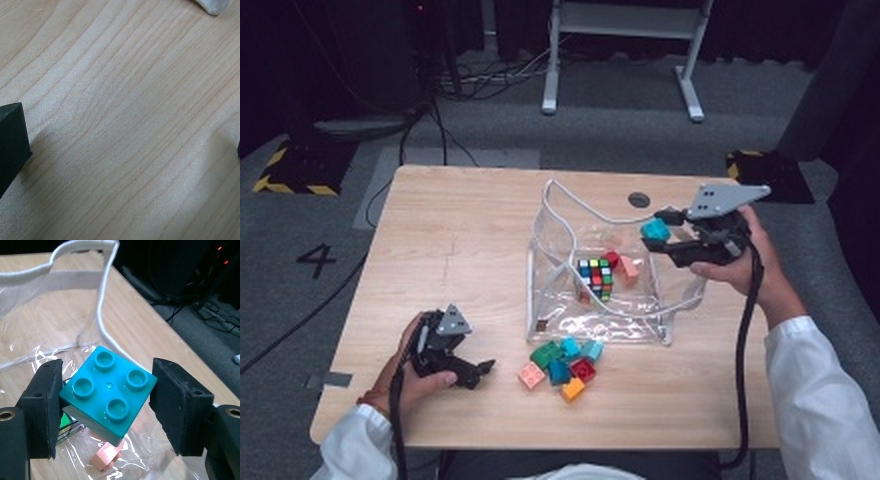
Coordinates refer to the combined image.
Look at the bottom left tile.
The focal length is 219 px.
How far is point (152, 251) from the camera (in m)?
1.517
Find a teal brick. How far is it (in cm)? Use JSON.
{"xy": [108, 390], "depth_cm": 8.8}
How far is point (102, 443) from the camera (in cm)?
30.3
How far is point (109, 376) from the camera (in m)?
0.091
